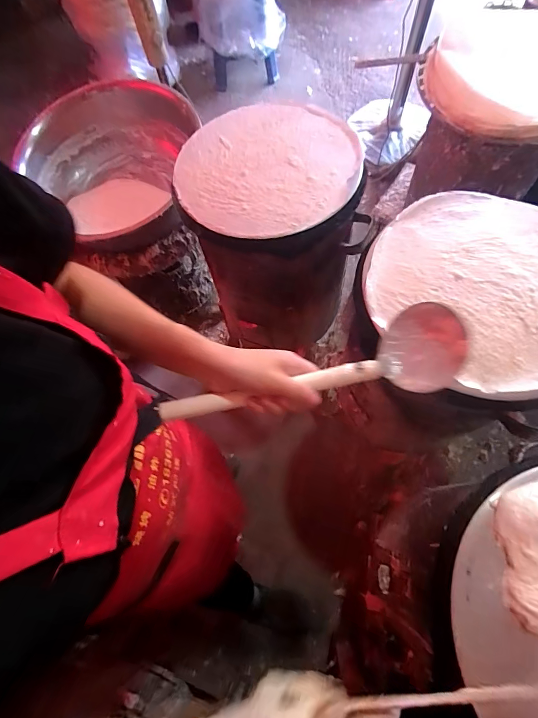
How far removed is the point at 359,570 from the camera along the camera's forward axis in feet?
3.787

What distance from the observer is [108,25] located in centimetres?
161.1

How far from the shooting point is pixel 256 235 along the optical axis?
26.59 inches

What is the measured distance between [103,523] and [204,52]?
264.0 cm

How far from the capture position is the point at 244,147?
2.490 feet

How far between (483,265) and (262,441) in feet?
3.346

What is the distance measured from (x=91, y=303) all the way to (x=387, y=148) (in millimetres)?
1794

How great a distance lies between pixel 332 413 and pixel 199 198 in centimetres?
95.8

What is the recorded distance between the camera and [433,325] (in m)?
0.397

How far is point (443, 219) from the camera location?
65.0cm

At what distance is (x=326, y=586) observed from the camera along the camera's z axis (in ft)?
3.730

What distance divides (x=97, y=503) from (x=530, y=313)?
0.628 m

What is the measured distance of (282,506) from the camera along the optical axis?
1.301 m

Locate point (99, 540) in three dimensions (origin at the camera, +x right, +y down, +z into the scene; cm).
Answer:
(-12.7, 13.6, 27.3)

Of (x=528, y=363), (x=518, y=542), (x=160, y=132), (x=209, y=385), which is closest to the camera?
(x=209, y=385)

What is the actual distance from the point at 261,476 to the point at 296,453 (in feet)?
0.521

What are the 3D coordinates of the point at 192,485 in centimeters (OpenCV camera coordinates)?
(-12.2, 20.2, 58.2)

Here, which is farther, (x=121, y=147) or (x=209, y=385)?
(x=121, y=147)

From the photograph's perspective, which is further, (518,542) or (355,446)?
(355,446)

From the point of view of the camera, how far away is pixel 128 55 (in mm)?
1766

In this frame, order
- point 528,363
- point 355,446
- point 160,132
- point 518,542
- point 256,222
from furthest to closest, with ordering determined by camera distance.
1. point 355,446
2. point 160,132
3. point 256,222
4. point 528,363
5. point 518,542

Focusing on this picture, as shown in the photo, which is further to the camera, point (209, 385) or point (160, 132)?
point (160, 132)

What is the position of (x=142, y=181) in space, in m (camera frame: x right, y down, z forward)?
(-0.393, -0.552, 1.136)
